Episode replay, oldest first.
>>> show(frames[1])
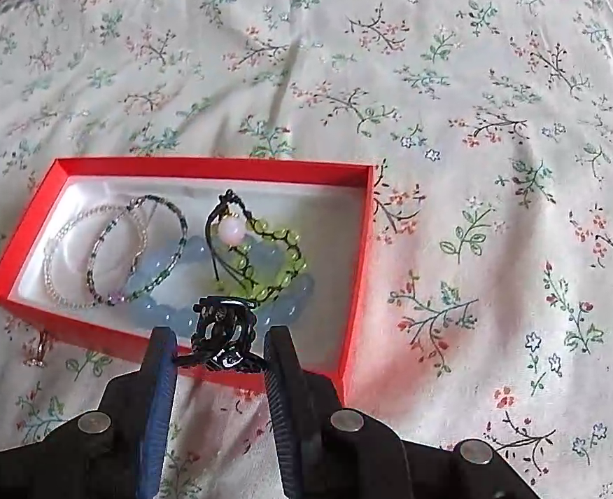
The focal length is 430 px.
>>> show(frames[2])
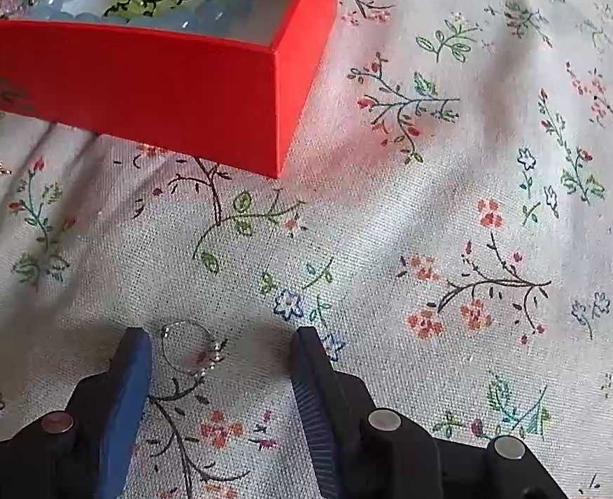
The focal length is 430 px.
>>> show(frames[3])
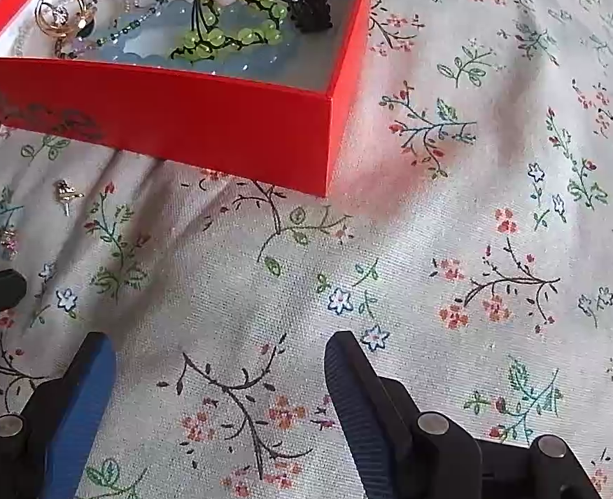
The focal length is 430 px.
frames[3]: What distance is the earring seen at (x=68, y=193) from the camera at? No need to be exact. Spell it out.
Seventeen centimetres.
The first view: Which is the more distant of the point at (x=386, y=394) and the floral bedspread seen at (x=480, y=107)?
The floral bedspread seen at (x=480, y=107).
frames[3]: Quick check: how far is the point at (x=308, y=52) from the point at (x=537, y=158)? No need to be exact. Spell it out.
Twelve centimetres.
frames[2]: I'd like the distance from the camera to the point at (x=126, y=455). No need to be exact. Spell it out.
Eight centimetres.
